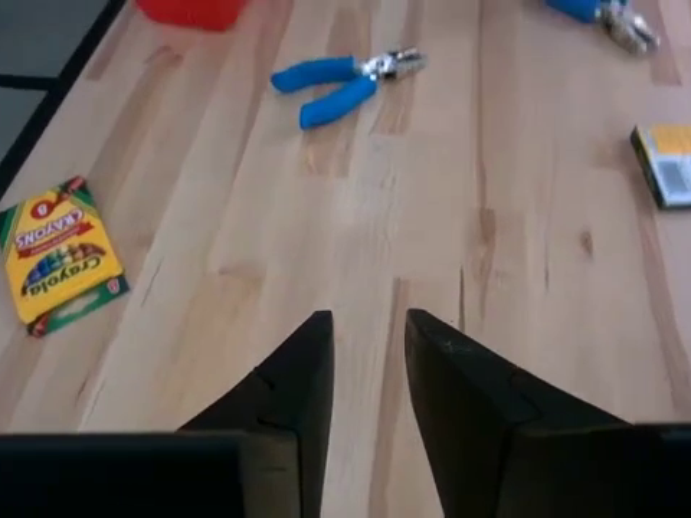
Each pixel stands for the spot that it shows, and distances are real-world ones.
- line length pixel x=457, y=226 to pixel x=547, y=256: 64 mm
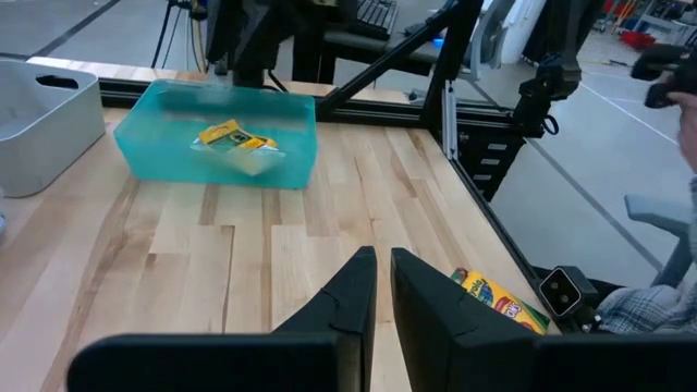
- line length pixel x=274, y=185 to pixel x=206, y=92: 224 mm
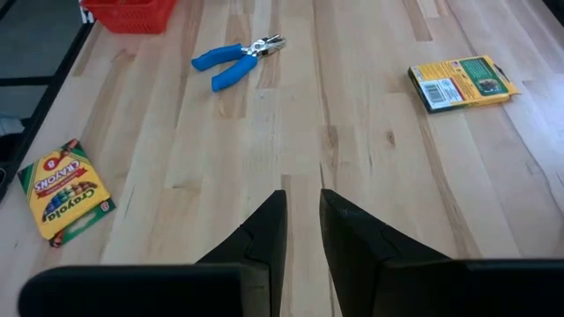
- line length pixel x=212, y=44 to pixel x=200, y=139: 176 mm
